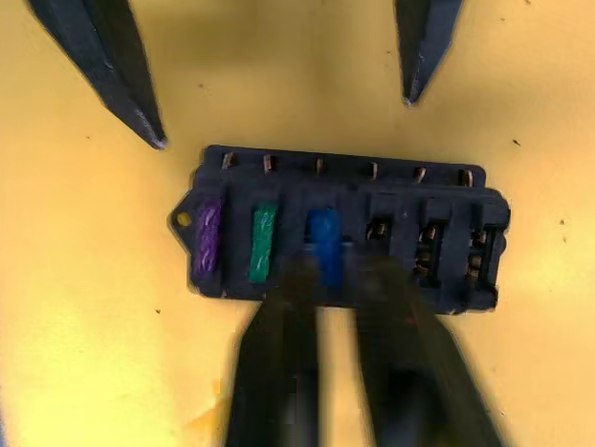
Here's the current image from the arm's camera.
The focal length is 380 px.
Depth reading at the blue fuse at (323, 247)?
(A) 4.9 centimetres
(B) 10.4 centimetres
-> B
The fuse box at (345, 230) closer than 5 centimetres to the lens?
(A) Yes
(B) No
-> B
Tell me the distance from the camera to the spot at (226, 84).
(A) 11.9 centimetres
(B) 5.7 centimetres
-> A
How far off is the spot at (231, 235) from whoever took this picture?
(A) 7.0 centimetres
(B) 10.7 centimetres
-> B
